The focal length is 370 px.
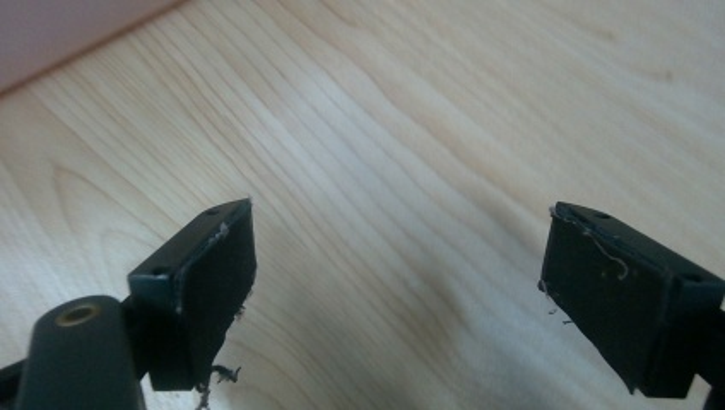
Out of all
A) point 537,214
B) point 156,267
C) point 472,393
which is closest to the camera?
point 156,267

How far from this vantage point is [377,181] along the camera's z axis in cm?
13.8

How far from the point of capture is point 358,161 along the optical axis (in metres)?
0.14

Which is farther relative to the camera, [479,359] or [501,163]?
[501,163]

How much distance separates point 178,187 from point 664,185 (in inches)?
7.47

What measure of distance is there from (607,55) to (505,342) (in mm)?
148

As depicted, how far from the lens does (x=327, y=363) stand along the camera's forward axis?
4.45 inches

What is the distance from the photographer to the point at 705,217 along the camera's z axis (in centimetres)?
14.8

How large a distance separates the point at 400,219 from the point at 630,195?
95 millimetres

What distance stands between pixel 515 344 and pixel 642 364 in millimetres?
58

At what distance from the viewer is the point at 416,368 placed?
0.379 feet

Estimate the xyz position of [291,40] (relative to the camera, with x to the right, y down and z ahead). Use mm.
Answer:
(-30, -71, 159)

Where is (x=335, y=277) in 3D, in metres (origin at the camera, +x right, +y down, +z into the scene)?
(-0.009, 0.024, 0.123)

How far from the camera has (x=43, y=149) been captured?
5.05 inches

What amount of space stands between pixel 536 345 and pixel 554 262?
46 millimetres

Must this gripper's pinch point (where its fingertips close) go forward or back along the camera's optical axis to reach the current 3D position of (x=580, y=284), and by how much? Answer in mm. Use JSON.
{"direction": "back", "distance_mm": 30}

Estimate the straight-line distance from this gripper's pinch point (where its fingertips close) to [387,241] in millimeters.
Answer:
18

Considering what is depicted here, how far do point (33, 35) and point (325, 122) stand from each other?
0.11 m

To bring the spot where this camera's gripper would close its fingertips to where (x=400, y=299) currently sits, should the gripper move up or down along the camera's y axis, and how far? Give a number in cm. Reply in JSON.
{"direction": "down", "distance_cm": 2.5}

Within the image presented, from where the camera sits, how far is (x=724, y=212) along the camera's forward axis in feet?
0.49

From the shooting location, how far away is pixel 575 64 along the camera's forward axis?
0.17 meters

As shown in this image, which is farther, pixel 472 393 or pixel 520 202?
pixel 520 202

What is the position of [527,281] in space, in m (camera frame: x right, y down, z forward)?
(0.058, 0.027, 0.130)

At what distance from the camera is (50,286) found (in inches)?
4.41

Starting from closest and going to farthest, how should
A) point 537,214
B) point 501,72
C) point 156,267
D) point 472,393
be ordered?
point 156,267 < point 472,393 < point 537,214 < point 501,72

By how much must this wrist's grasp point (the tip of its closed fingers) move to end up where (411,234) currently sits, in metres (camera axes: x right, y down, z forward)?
(0.009, 0.004, 0.019)

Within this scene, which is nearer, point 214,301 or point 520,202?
point 214,301
